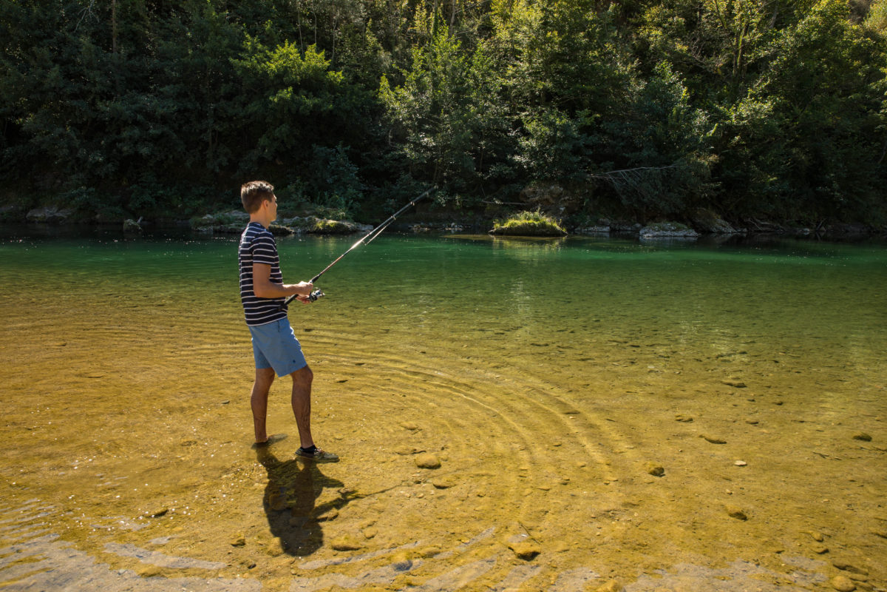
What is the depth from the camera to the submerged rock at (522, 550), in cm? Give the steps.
Opposite edges: (508, 543), (539, 553)
Real span across the line of sight ≈ 16.5 cm
Span in pixels = √((539 - 508)² + (553 - 543)²) = 33 px
Focal length ≈ 550 px
Distance from the camera = focal length · real span / span in pixels = 550 · 16.5 / 33 = 275.0 cm
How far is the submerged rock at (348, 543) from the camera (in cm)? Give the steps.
Opposite edges: (330, 545), (361, 543)
Real span across the line of sight ≈ 15.8 cm
Span in pixels = √((361 - 330)² + (545 - 543)²) = 31 px
Distance from the camera = focal length · real span / span in pixels = 550 · 15.8 / 31 = 280.3 cm
